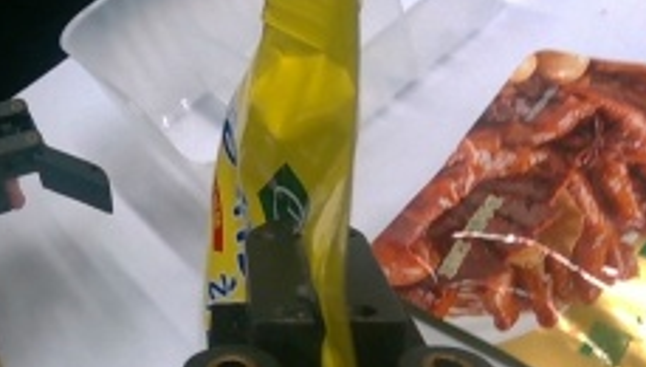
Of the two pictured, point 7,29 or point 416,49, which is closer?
point 416,49

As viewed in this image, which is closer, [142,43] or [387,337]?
[387,337]

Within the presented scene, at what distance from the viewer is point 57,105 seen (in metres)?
0.484

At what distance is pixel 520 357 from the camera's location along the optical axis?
23.4cm

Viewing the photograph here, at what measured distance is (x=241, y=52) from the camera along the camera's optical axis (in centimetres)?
43.1

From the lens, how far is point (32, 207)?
1.317 feet

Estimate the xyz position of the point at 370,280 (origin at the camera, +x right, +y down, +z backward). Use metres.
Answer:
(0.007, 0.014, -0.088)

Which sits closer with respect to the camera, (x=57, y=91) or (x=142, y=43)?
(x=142, y=43)

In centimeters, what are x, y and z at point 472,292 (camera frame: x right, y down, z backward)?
(6.0, 4.5, -25.6)

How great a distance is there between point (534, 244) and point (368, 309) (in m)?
0.195

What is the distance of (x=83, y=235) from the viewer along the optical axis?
1.199 ft

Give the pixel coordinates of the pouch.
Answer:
[300, 108]

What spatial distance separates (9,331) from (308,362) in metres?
0.314

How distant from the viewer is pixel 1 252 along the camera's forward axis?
0.378 meters

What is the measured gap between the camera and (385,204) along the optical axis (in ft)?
1.023

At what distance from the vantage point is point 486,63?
1.182 ft

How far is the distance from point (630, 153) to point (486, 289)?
0.280 ft

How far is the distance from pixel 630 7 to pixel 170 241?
0.915 feet
